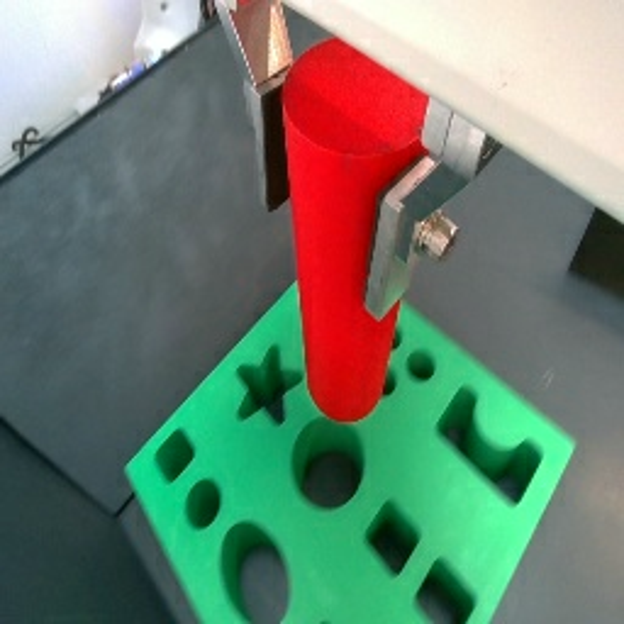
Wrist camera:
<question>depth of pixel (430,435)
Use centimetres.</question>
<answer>Pixel (430,435) sits about 27.1 centimetres away.</answer>
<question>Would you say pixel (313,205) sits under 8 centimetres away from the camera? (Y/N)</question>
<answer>N</answer>
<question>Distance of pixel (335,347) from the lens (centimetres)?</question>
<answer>18.6 centimetres or so.</answer>
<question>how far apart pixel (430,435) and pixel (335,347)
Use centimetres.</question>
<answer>Around 12.5 centimetres.</answer>
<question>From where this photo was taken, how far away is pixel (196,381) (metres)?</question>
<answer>I'd say 0.359 metres.</answer>
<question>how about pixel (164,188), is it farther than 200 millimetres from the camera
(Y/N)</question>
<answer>Y</answer>
